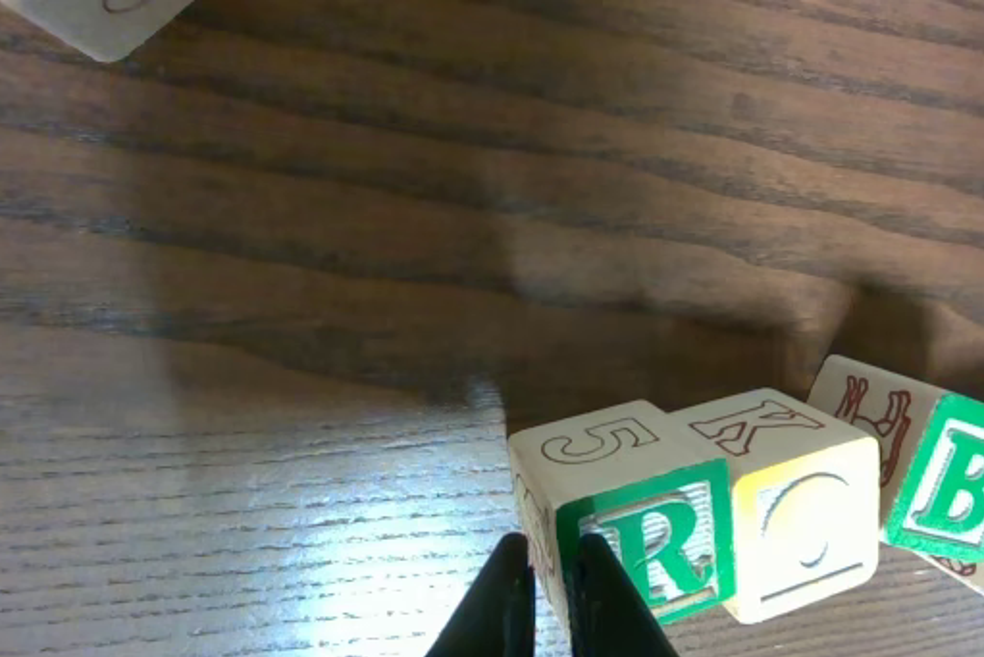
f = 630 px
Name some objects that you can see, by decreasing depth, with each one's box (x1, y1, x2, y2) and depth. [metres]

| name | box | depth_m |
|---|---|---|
| wooden alphabet block | [670, 389, 878, 624] | 0.103 |
| wooden alphabet block | [508, 401, 736, 624] | 0.094 |

